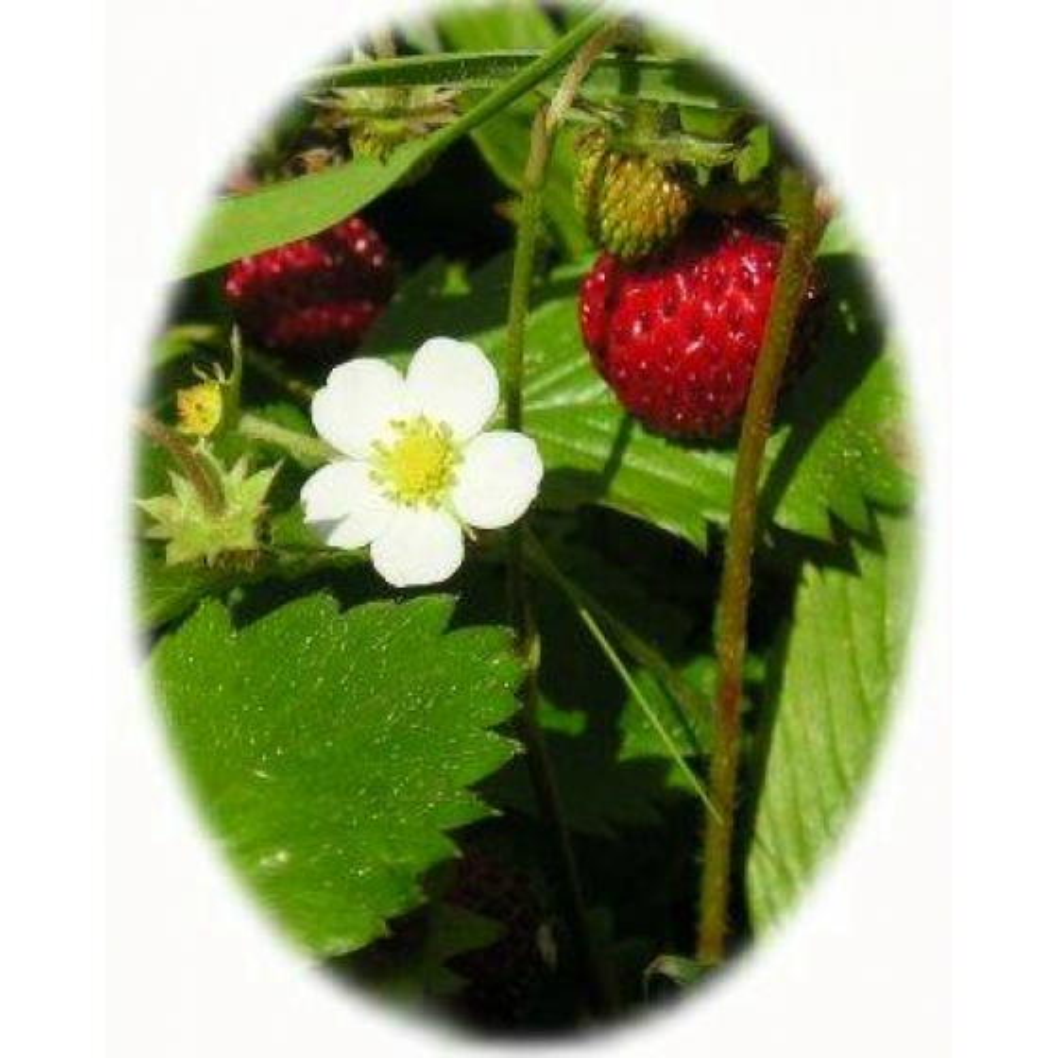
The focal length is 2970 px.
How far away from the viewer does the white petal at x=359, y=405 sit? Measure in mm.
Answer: 188 millimetres.
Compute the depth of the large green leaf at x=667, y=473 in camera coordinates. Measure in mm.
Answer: 207 millimetres.
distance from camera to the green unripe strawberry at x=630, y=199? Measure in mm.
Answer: 188 millimetres.
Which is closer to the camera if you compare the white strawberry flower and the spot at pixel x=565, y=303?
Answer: The white strawberry flower.
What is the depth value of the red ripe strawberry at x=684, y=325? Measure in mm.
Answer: 198 millimetres.
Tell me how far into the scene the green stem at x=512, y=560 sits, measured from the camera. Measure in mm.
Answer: 184 millimetres.
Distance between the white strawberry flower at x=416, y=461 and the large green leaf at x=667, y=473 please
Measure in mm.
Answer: 27 millimetres.
